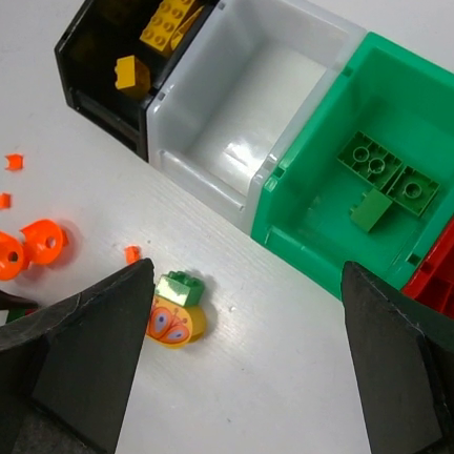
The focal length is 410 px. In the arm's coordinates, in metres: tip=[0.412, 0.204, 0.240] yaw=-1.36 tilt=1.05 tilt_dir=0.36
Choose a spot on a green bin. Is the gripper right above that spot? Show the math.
Green bin: pixel (305, 222)
Where the gripper would land: (315, 276)
Gap right in the image ≈ -0.013 m
Gap up in the image ≈ 0.050 m
Image right, in the arm's axes = (cos(yaw), sin(yaw)) = (cos(-1.36), sin(-1.36)) = (0.209, -0.978)
Image up, in the arm's axes = (-sin(yaw), cos(yaw)) = (0.978, 0.209)
Move = gap right · image right + gap up · image up = -0.013 · (0.209, -0.978) + 0.050 · (0.978, 0.209) = (0.046, 0.023) m
New position = tip + move = (0.412, 0.204) + (0.046, 0.023) = (0.458, 0.227) m
Distance to move = √(0.046² + 0.023²) = 0.051 m
Lined up (within 0.02 m)? 0.051 ≥ 0.02, so no
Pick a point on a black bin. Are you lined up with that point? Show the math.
Black bin: pixel (96, 85)
Where the gripper would land: (315, 276)
Gap right in the image ≈ -0.224 m
Gap up in the image ≈ 0.195 m
Image right, in the arm's axes = (cos(yaw), sin(yaw)) = (cos(-1.36), sin(-1.36)) = (0.209, -0.978)
Image up, in the arm's axes = (-sin(yaw), cos(yaw)) = (0.978, 0.209)
Move = gap right · image right + gap up · image up = -0.224 · (0.209, -0.978) + 0.195 · (0.978, 0.209) = (0.144, 0.260) m
New position = tip + move = (0.412, 0.204) + (0.144, 0.260) = (0.556, 0.464) m
Distance to move = √(0.144² + 0.260²) = 0.297 m
Lined up (within 0.02 m)? 0.297 ≥ 0.02, so no
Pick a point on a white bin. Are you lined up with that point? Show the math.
White bin: pixel (201, 158)
Where the gripper would land: (315, 276)
Gap right in the image ≈ -0.115 m
Gap up in the image ≈ 0.117 m
Image right, in the arm's axes = (cos(yaw), sin(yaw)) = (cos(-1.36), sin(-1.36)) = (0.209, -0.978)
Image up, in the arm's axes = (-sin(yaw), cos(yaw)) = (0.978, 0.209)
Move = gap right · image right + gap up · image up = -0.115 · (0.209, -0.978) + 0.117 · (0.978, 0.209) = (0.090, 0.137) m
New position = tip + move = (0.412, 0.204) + (0.090, 0.137) = (0.502, 0.341) m
Distance to move = √(0.090² + 0.137²) = 0.164 m
Lined up (within 0.02 m)? 0.164 ≥ 0.02, so no
